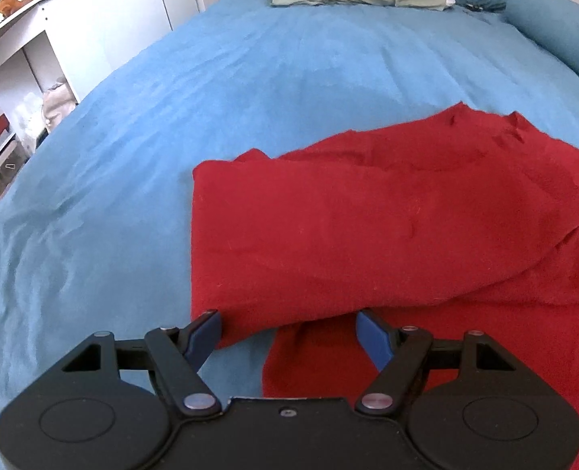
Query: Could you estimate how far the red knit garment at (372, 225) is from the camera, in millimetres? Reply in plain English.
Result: The red knit garment at (372, 225) sits 181 millimetres from the camera.
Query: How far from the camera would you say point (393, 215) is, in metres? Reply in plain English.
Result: Point (393, 215) lies at roughly 0.185 metres from the camera.
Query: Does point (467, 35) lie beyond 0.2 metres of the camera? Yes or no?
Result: yes
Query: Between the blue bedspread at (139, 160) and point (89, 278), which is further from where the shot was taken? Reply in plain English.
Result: In terms of distance to the camera, between point (89, 278) and the blue bedspread at (139, 160) the larger belongs to the blue bedspread at (139, 160).
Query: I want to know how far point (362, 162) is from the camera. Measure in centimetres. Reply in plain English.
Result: In camera coordinates, point (362, 162) has a depth of 23.6 centimetres.
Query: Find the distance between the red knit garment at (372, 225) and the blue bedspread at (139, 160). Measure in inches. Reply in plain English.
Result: From the red knit garment at (372, 225) to the blue bedspread at (139, 160) it is 9.7 inches.
